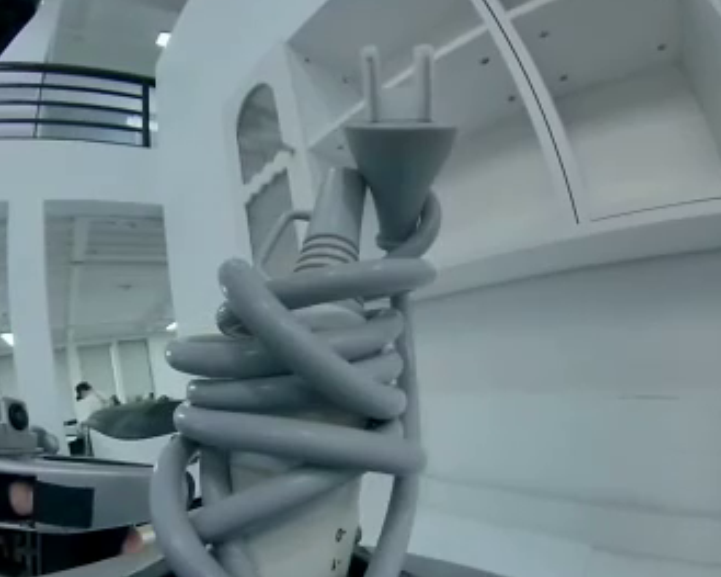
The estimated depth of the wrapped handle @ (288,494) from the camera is 6 centimetres.
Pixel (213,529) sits 5 centimetres from the camera.
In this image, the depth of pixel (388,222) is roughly 11 centimetres.
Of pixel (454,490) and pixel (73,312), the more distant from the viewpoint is pixel (73,312).
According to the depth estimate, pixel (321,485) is 6 centimetres from the camera.
